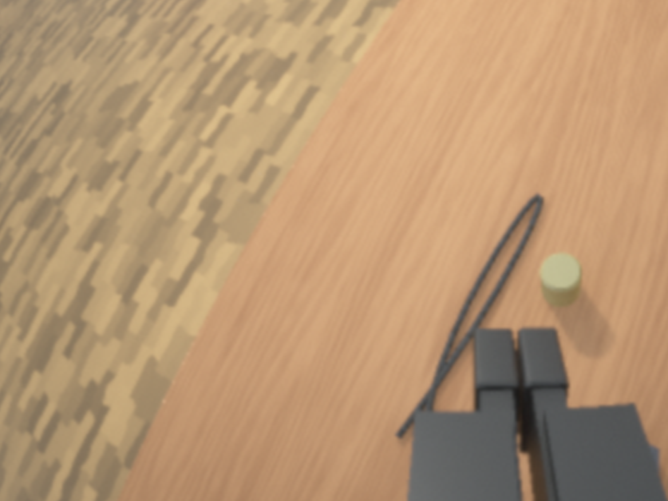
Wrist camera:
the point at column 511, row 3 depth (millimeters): 354
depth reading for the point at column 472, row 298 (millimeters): 271
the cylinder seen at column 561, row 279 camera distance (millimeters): 238
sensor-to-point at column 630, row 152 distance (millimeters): 275
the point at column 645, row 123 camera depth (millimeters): 279
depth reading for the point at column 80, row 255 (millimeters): 1290
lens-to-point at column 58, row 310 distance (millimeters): 1240
